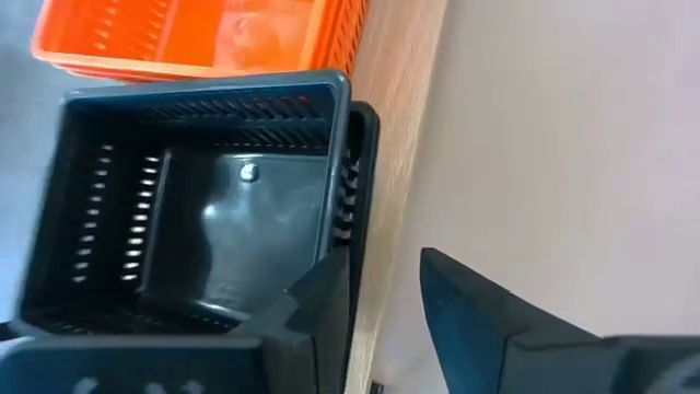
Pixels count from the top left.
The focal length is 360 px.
The alignment correction needed for the black basket at (144, 268) in the tool frame is 0.161 meters left and 0.078 meters down.
Ignoring sideways offset, the orange basket at (236, 26) is ahead of the fingertips along the gripper's axis by 0.214 meters.
The sideways correction needed to align the end effector with the orange basket at (236, 26) is 0.104 meters left.
For pointing at the orange basket at (236, 26), the required shift in the wrist image is up.
